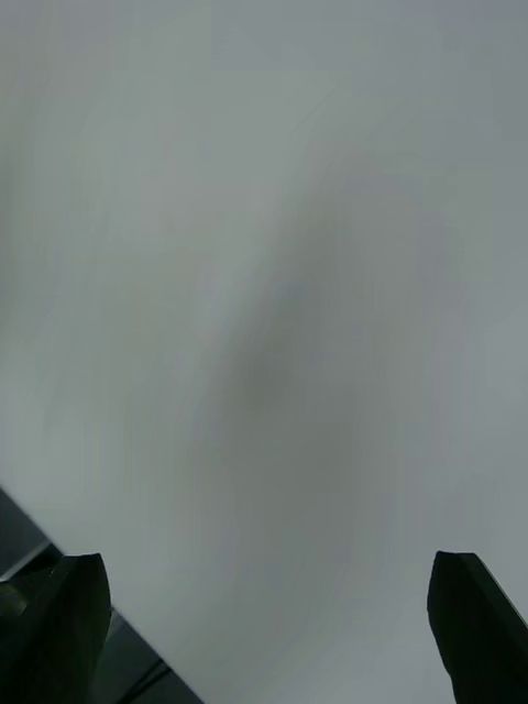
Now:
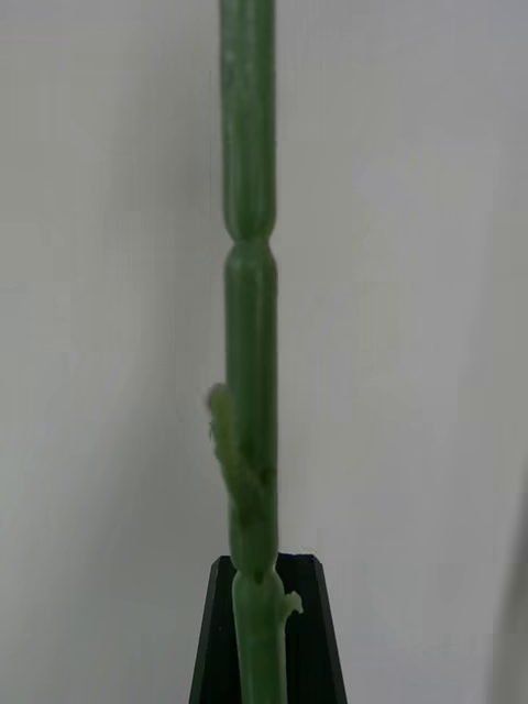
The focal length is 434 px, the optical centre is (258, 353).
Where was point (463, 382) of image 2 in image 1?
out of view
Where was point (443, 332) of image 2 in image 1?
out of view
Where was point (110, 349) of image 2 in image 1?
[234, 287]
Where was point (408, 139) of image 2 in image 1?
out of view
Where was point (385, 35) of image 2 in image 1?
out of view
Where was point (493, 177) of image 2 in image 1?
out of view
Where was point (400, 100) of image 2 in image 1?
out of view
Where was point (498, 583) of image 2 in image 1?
out of view
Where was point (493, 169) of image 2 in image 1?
out of view
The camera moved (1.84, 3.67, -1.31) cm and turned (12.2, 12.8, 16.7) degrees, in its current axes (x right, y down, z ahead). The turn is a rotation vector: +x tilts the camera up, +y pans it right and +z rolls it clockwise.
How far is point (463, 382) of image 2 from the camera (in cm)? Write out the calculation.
In image 1: out of view, so can't triangulate
Depth: about 25.0 cm
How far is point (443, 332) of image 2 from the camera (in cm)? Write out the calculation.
In image 1: out of view, so can't triangulate
Depth: about 25.2 cm
